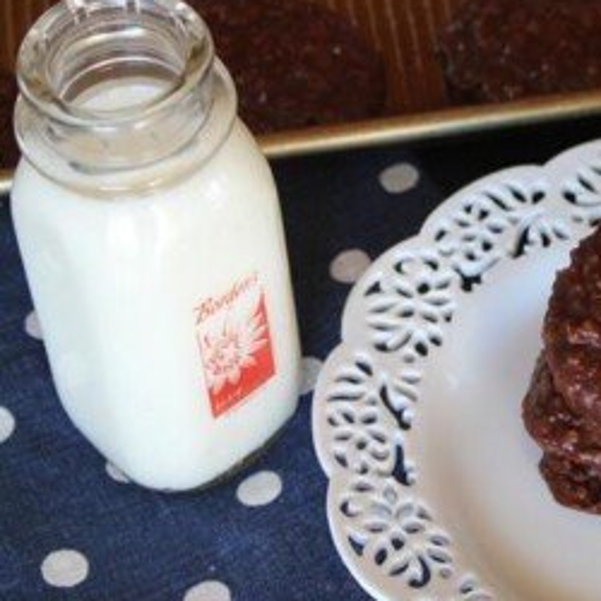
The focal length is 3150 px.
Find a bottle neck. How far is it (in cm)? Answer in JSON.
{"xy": [121, 90], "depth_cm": 75.4}
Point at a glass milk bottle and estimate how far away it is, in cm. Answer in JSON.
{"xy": [152, 241], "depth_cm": 74.9}
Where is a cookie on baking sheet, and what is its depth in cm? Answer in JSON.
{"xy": [561, 34], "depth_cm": 93.0}
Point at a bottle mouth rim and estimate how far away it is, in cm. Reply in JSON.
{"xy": [111, 13], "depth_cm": 75.0}
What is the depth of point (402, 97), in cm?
93.3
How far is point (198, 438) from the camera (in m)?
0.803
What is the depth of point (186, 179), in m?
0.747
